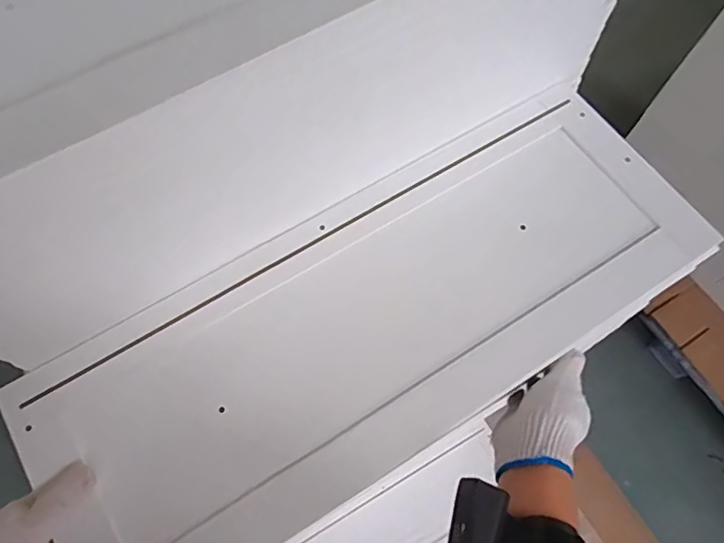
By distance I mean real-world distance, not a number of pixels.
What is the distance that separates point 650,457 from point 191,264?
1656mm

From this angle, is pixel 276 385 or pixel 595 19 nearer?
pixel 276 385

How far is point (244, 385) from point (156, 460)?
0.087 metres

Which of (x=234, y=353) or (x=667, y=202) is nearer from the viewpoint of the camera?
(x=234, y=353)

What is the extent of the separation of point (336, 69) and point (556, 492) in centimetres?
34.3

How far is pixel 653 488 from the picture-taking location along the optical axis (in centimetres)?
162.3

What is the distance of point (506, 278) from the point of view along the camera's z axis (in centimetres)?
48.0

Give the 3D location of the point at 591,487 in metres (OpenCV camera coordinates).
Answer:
(0.563, 0.532, 1.321)

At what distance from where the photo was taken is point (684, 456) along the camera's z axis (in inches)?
63.01

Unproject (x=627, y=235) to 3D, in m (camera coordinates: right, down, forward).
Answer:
(0.240, -0.031, 0.501)

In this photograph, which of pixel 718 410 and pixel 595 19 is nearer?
pixel 595 19

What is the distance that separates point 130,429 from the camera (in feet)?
1.337

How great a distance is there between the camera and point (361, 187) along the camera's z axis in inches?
19.67

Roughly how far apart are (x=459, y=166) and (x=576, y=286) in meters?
0.154

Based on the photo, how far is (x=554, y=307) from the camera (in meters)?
0.463

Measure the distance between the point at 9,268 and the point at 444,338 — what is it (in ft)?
1.047

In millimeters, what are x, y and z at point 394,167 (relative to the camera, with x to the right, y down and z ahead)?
(30, -96, 508)

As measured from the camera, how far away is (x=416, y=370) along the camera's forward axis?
43.8 centimetres

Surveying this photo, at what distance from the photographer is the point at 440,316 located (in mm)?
464

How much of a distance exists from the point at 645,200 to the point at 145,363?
18.57 inches

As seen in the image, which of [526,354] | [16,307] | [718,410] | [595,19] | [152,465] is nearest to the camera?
[16,307]

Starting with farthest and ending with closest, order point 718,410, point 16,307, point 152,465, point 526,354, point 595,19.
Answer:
point 718,410 > point 595,19 > point 526,354 > point 152,465 > point 16,307

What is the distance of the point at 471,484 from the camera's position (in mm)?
387
